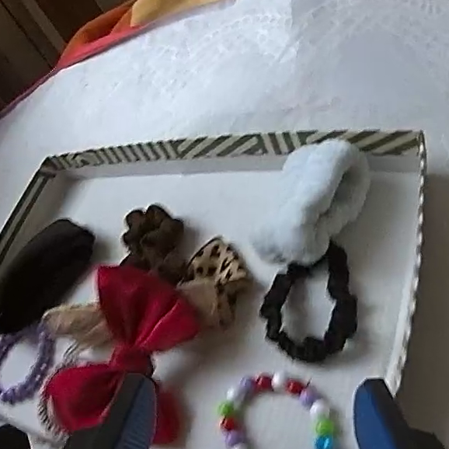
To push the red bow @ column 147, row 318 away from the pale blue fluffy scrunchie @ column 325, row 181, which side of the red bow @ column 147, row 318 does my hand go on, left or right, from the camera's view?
right
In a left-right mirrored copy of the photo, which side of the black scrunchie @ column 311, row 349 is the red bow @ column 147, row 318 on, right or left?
right
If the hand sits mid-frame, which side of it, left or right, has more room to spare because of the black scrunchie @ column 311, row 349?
left
